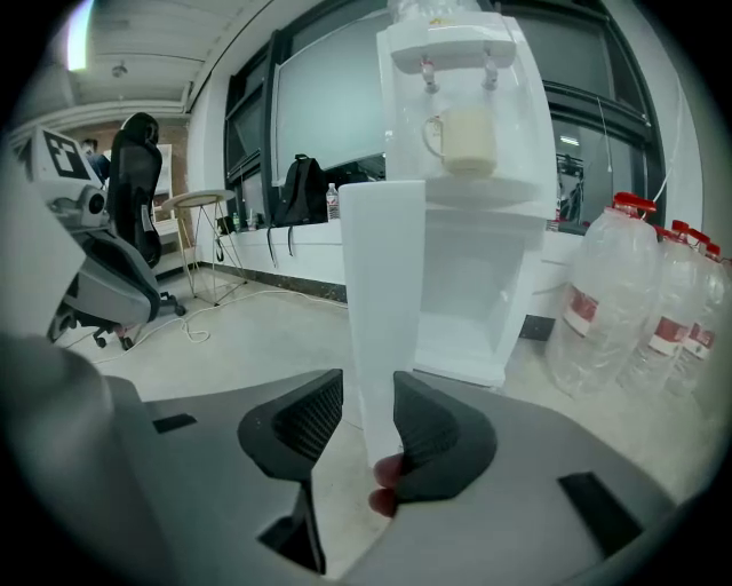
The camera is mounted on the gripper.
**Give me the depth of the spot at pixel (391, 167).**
282 mm.

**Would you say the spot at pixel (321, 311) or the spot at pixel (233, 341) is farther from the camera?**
The spot at pixel (321, 311).

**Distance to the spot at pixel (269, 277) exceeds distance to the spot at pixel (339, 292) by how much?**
281 mm.

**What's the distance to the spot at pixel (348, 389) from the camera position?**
390 mm.

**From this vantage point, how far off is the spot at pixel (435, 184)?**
241 mm.

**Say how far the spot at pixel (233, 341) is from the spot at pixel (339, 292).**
505 mm.

